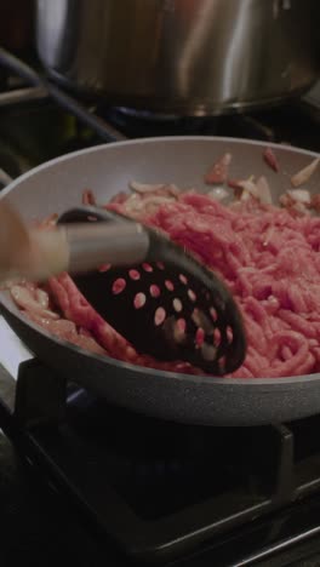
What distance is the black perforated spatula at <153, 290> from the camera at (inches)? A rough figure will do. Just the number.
32
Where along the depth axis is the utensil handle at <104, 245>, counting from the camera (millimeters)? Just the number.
750
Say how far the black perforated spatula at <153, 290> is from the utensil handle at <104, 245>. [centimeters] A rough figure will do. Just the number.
7
